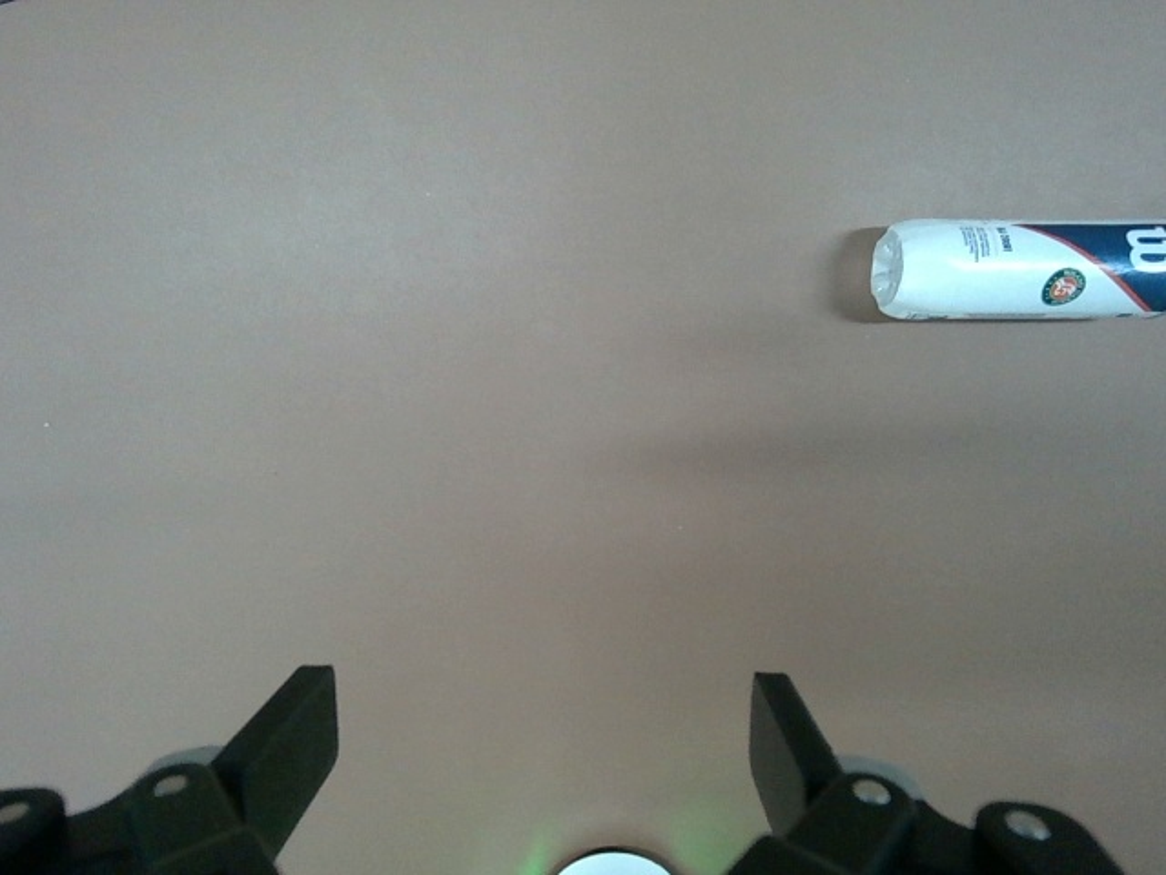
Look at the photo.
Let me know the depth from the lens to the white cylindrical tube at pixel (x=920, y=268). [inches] Close to 20.2 in.
